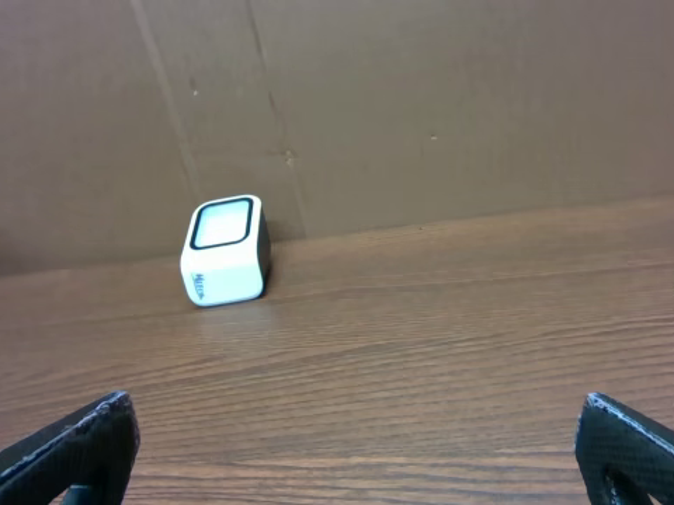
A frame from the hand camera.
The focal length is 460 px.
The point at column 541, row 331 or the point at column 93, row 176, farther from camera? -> My answer is the point at column 93, row 176.
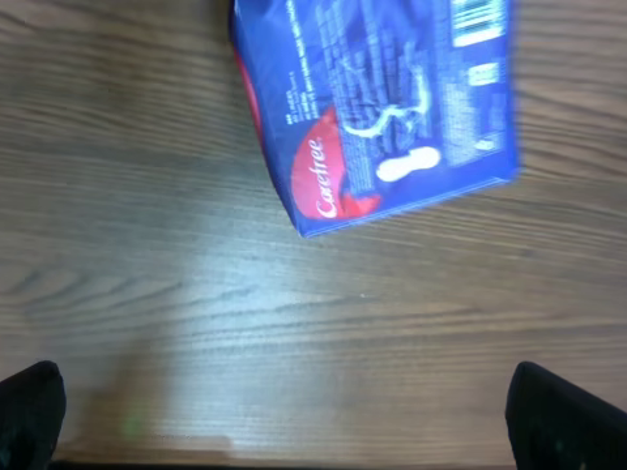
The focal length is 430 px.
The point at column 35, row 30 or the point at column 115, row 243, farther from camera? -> My answer is the point at column 115, row 243.
